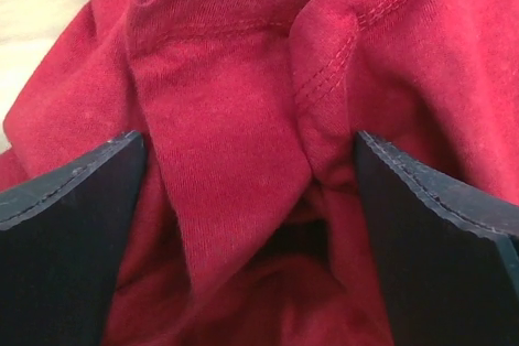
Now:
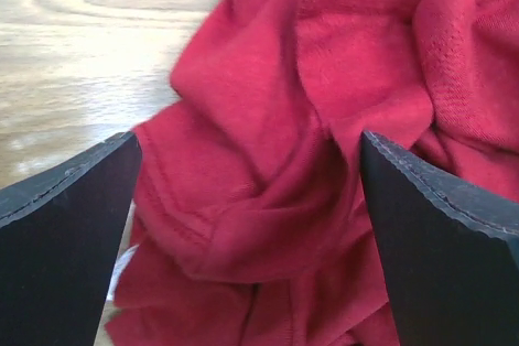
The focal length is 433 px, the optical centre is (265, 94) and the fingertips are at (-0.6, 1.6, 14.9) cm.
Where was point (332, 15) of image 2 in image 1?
[178, 47]
